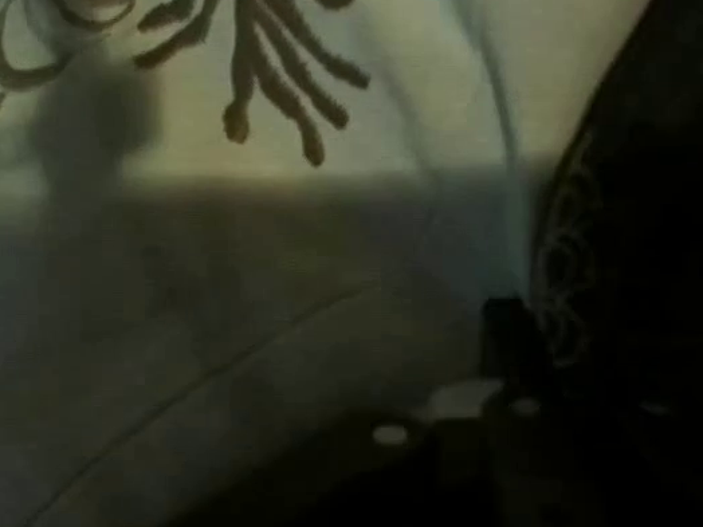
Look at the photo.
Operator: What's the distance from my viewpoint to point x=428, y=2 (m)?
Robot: approx. 0.150 m
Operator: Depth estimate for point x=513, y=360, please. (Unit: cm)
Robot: approx. 14.3 cm
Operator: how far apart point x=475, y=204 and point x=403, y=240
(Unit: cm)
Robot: approx. 1.4 cm
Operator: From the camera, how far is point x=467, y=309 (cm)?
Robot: approx. 15.4 cm
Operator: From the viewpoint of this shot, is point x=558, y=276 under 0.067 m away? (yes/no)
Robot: no
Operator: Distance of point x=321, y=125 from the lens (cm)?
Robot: approx. 16.5 cm
